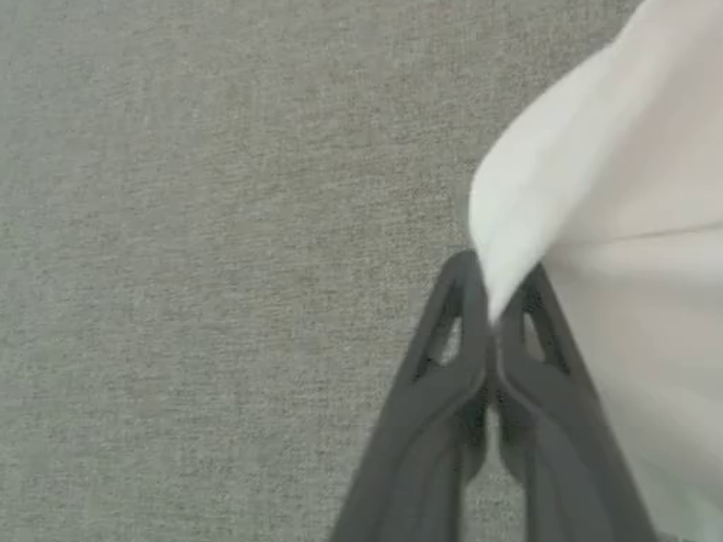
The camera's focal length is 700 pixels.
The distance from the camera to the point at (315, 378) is 18.8 centimetres.
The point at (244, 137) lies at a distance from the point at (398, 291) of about 7.8 centimetres.
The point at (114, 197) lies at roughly 24.8 centimetres from the camera.
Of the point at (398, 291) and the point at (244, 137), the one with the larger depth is the point at (244, 137).
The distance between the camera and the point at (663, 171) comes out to 12.8 centimetres.
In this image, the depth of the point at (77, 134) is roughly 26.9 centimetres.
